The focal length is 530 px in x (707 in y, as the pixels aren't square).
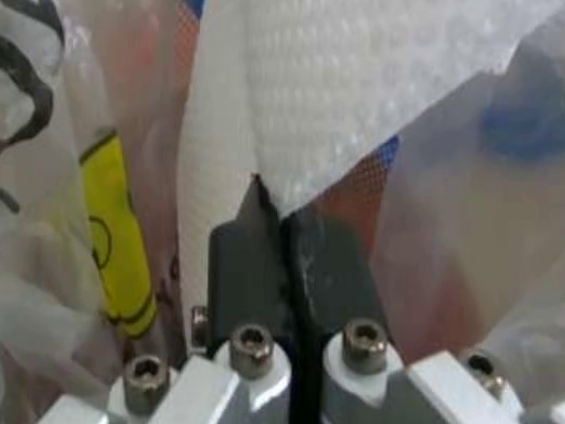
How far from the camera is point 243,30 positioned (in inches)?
5.41

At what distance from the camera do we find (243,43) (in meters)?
0.138

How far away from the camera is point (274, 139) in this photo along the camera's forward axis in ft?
0.412

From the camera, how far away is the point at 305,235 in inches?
4.62

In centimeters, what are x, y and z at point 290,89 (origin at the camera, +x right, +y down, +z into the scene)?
(0.2, -2.1, 12.1)

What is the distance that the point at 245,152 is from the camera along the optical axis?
0.456ft

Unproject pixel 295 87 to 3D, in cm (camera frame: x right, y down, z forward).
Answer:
(0.3, -2.1, 12.0)

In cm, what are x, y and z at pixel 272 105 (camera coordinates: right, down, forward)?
(-0.3, -1.9, 12.6)

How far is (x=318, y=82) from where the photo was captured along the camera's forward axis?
11.6cm

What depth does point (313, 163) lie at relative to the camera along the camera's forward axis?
11.7 centimetres

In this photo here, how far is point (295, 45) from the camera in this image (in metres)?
0.120

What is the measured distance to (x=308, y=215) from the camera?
12.2 cm

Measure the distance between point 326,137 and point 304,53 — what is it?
0.015 metres
